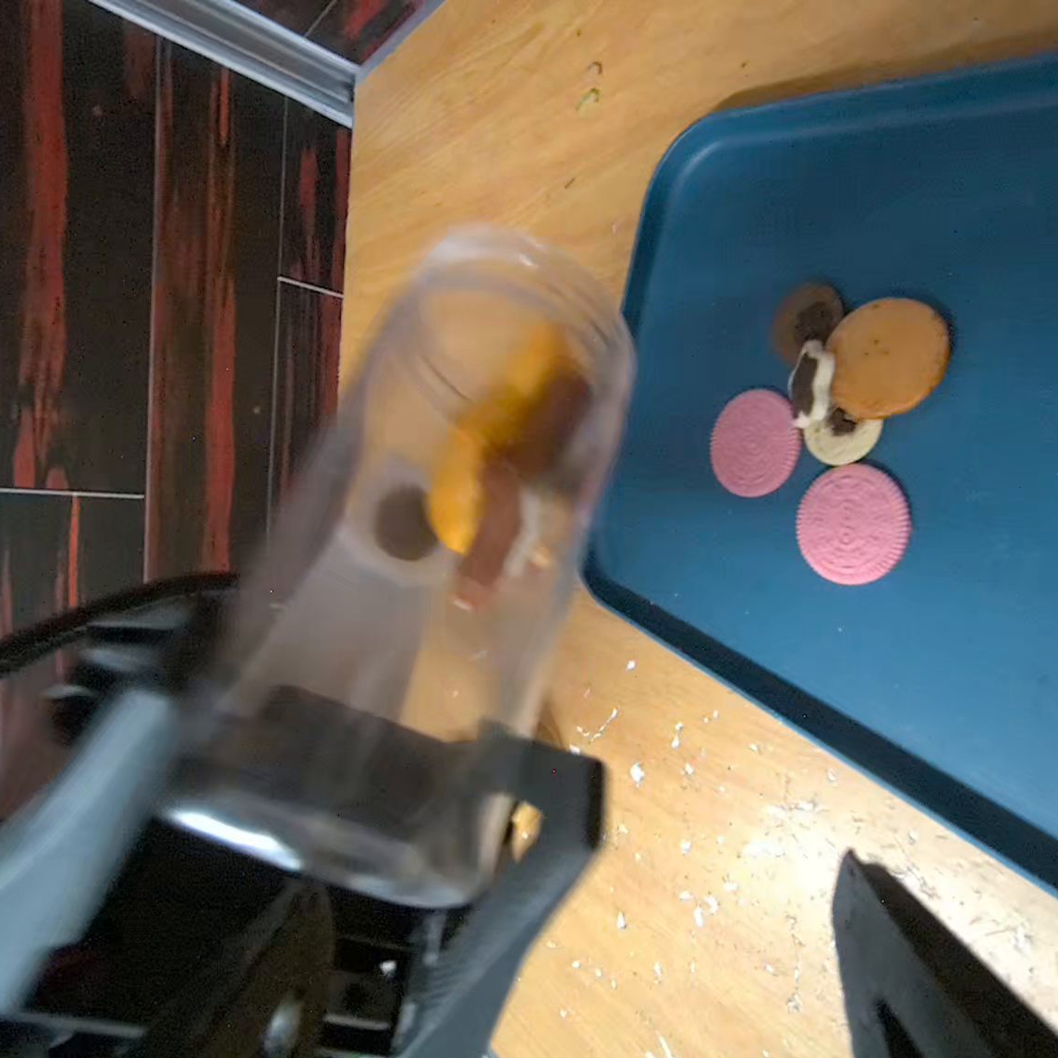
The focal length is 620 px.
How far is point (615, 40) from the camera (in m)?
0.337
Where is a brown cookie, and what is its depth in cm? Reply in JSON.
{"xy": [808, 313], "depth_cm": 24.8}
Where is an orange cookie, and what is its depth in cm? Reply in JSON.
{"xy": [889, 340], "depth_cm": 22.0}
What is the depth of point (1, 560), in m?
0.556
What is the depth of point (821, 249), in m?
0.247
